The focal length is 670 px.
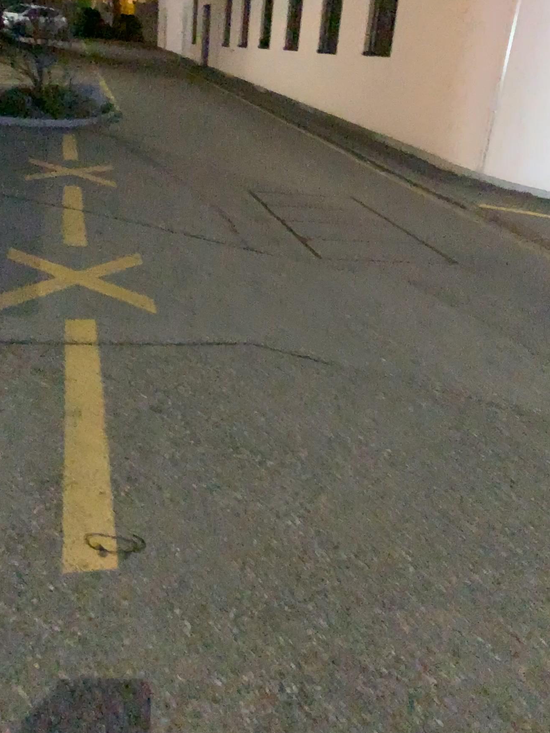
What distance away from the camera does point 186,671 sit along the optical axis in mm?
1639

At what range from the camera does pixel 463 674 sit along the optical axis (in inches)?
68.5

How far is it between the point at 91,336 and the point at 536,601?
2230mm

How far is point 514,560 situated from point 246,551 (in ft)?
2.86

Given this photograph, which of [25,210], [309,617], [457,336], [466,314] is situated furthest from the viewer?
[25,210]

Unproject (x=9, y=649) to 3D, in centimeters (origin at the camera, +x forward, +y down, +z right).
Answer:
(164, 68, -64)

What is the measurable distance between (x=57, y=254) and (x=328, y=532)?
9.31ft

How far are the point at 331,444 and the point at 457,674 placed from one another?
1081 mm

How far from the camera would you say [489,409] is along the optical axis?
3.15 metres

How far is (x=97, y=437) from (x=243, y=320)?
1.37m

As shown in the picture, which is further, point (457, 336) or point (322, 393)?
point (457, 336)

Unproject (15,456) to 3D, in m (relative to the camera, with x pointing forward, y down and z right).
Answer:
(2.31, 0.31, -0.89)

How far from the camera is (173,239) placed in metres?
4.80

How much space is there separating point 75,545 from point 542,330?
3.28 meters

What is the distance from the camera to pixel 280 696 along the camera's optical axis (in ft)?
5.30

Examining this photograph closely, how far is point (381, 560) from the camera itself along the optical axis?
2.09m

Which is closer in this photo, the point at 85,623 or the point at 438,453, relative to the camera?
the point at 85,623

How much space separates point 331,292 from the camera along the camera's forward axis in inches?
168

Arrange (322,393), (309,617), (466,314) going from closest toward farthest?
1. (309,617)
2. (322,393)
3. (466,314)

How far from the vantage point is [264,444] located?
8.56ft

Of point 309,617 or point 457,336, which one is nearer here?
point 309,617

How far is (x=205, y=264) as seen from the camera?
4413 mm

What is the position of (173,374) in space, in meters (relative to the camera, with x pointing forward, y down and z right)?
(3.02, 0.04, -0.45)
